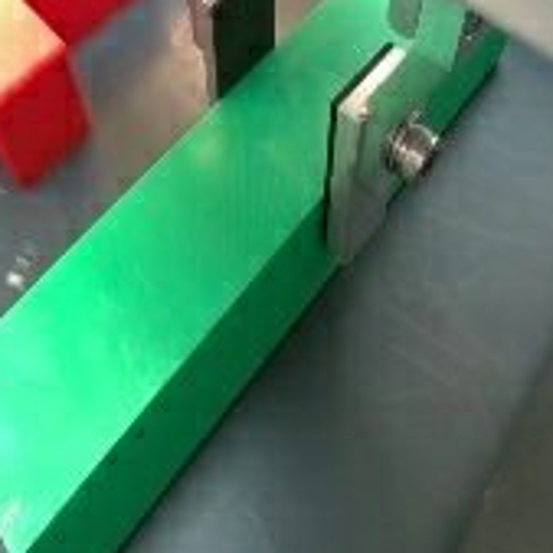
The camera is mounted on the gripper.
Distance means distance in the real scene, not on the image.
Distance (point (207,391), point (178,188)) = 43 mm
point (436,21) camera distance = 114 mm
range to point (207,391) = 139 mm
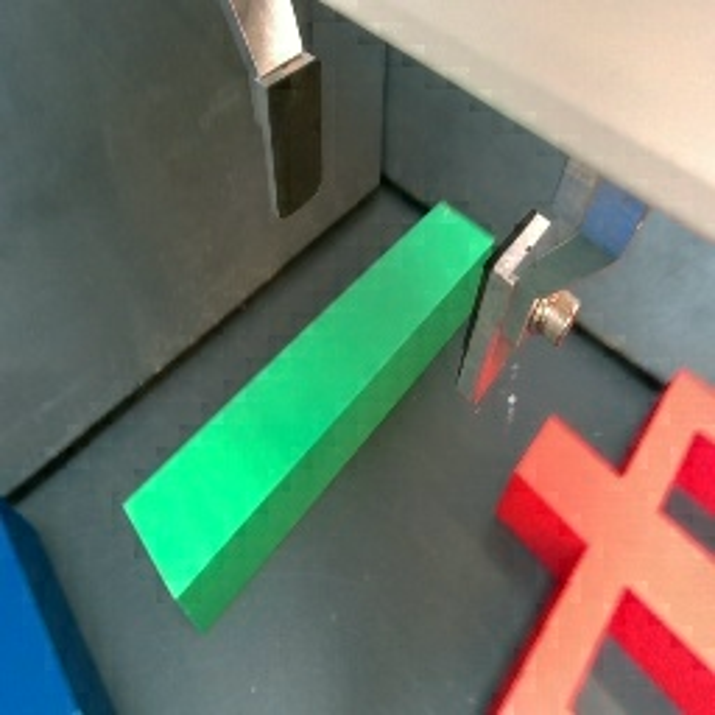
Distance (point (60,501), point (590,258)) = 225 mm
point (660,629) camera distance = 155 mm
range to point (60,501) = 201 mm
